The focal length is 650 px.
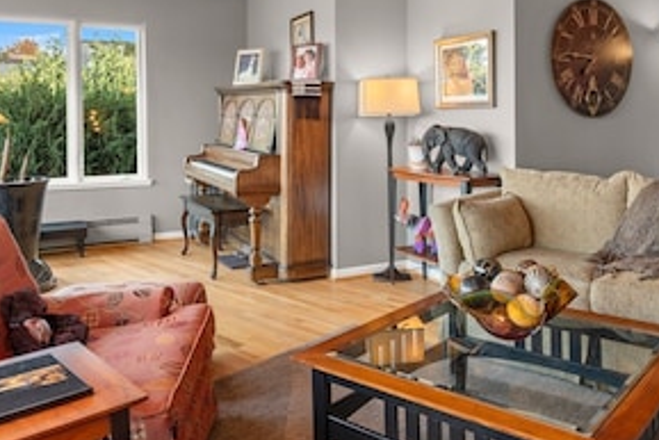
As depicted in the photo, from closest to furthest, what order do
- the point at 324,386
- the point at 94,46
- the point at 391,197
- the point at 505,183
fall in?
the point at 324,386, the point at 505,183, the point at 391,197, the point at 94,46

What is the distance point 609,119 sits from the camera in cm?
453

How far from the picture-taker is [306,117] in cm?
478

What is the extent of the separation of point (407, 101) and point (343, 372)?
285 cm

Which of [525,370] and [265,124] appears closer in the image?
[525,370]

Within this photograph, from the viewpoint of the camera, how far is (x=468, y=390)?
1920mm

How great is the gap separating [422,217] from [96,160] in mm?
3239

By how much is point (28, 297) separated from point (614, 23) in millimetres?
4039

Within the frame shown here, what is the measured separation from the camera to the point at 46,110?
587 centimetres

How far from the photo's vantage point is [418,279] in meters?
4.95

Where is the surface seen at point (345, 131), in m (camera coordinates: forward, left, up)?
(4.92, -0.12, 0.70)

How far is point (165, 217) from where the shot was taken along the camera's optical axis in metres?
6.44

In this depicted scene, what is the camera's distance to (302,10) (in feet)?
17.2

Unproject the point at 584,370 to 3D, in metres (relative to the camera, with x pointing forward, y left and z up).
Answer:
(2.06, -0.78, -0.45)

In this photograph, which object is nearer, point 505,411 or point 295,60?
point 505,411

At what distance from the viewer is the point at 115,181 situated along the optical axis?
618 cm

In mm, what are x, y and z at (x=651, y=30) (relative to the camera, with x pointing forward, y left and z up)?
(4589, -2362, 1398)

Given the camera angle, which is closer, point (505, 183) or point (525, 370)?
point (525, 370)

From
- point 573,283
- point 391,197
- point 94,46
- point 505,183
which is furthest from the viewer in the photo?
point 94,46

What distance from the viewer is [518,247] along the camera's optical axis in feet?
11.7

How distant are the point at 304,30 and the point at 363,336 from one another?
3.44 meters

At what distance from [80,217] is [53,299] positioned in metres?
3.71

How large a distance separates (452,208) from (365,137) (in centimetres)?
168
